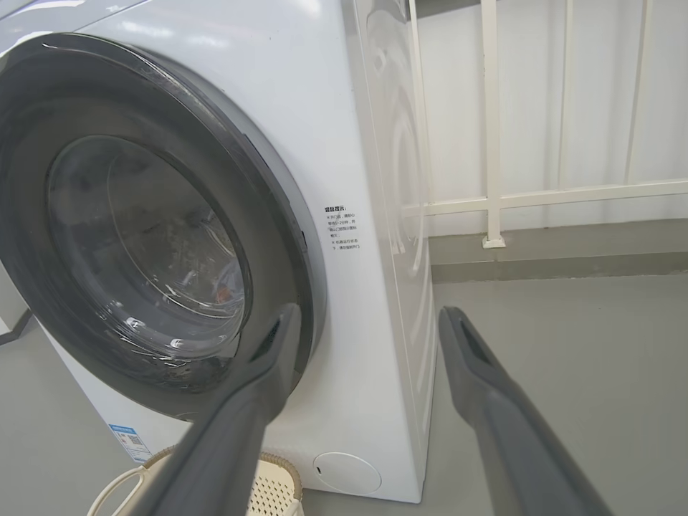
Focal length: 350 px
Prompt: Checking: how far is pixel (160, 394) from the white railing at (602, 190) in m? A rough figure will do. Digits only.
Response: 1.11

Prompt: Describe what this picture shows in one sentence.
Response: A gripper's two grey fingers reach toward a white front-loading washing machine with a dark round door, with a pale basket below it and a white railing against the wall behind.

Prompt: Depth of pixel (160, 394) from the viewer in m? A rough figure will do. Digits only.
Response: 0.45

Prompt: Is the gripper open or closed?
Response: The gripper is open.

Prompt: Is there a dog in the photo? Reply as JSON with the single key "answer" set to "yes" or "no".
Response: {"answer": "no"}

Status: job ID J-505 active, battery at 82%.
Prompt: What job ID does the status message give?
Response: J-505

